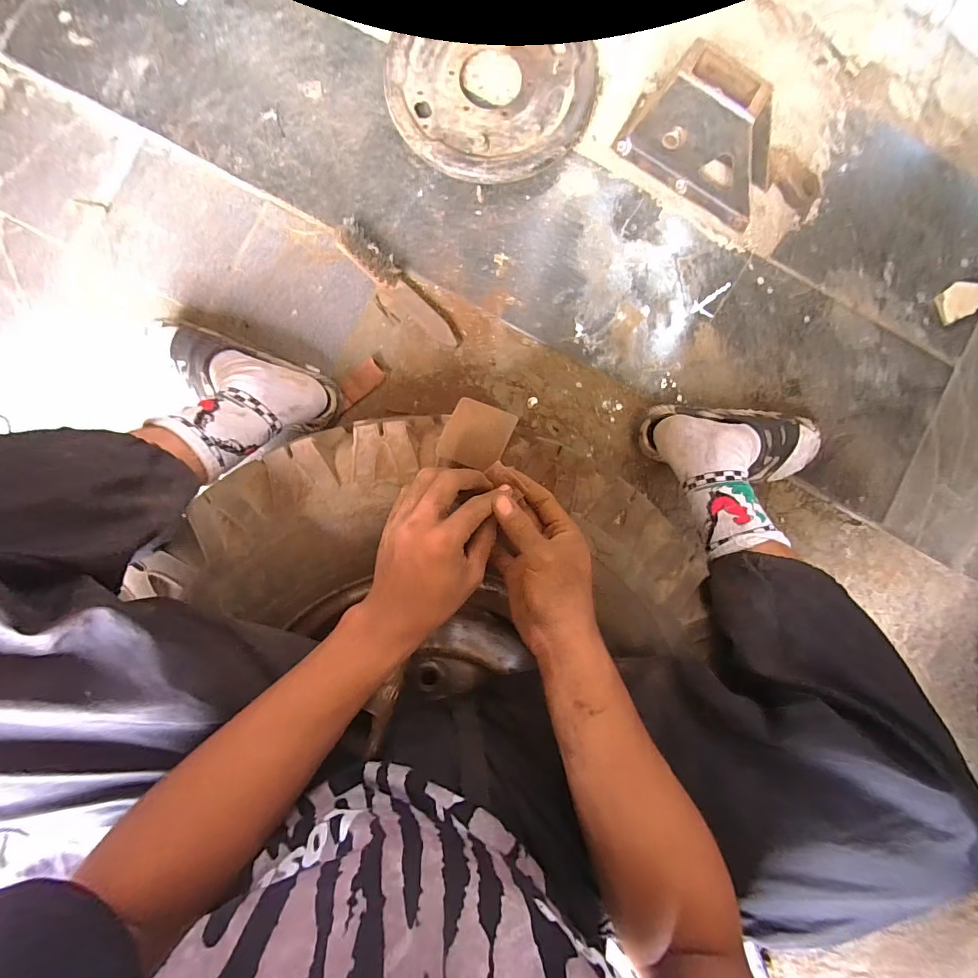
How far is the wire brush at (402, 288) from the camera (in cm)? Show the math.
Edge pixels: (340, 225), (456, 348)
Physical span across the view ≈ 25.0 cm
Span in pixels = √((456 - 340)² + (348 - 225)²) = 169 px
Focal length ≈ 440 px
Distance = focal length · physical span / span in pixels = 440 · 25.0 / 169 = 65.1 cm
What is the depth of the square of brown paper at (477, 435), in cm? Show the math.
Edge pixels: (479, 401), (452, 467)
Physical span across the view ≈ 7.1 cm
Span in pixels = √((479 - 452)² + (467 - 401)²) = 71 px
Distance = focal length · physical span / span in pixels = 440 · 7.1 / 71 = 44.0 cm
